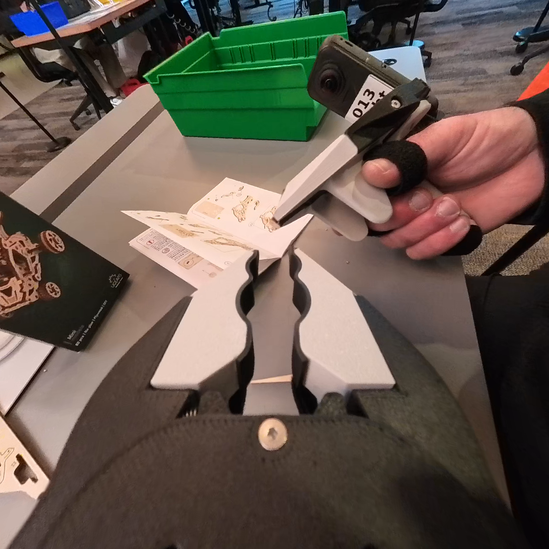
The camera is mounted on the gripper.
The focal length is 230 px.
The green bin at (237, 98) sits 13.8 inches from the camera.
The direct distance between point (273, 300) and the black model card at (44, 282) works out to 8.2 inches.
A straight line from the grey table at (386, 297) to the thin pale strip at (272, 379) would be 5.0 inches long.
